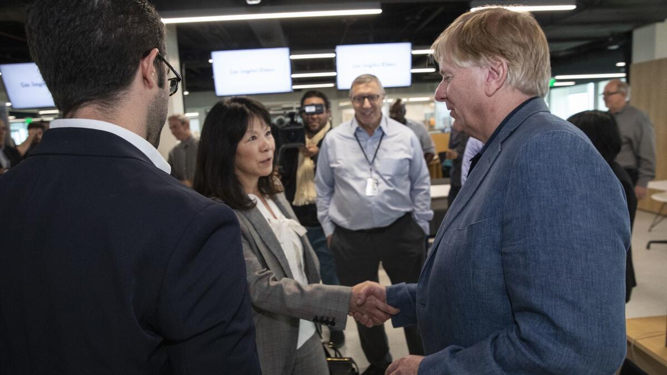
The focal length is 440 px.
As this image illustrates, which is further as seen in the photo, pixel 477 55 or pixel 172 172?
pixel 172 172

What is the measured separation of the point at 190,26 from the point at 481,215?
942 cm

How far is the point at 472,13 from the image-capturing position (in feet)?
3.59

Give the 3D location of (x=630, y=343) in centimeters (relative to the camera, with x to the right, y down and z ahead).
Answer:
(142, 74, 208)

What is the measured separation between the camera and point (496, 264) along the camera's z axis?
0.90m

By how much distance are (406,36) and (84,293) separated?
480 inches

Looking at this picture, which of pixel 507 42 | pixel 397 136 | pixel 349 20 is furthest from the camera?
pixel 349 20

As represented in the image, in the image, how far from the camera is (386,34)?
11930 mm

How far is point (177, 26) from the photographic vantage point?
8070 mm

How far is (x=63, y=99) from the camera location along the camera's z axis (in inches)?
29.7

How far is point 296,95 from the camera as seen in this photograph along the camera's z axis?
17.2 meters

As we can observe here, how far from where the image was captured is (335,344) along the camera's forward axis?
10.8 ft

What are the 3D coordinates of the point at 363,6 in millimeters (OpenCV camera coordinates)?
(387, -2358, 5664)

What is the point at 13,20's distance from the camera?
6.22 m

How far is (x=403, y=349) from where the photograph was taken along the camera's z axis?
3.16 meters

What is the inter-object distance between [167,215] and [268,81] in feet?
17.1

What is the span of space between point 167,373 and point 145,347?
85 millimetres

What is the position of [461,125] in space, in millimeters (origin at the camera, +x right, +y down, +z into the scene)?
(350, -169, 1194)

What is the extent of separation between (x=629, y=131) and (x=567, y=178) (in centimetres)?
456

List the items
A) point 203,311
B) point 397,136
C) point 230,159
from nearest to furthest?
1. point 203,311
2. point 230,159
3. point 397,136

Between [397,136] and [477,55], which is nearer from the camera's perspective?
[477,55]

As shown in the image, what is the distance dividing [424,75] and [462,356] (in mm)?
15480

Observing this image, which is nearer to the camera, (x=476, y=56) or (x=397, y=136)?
(x=476, y=56)
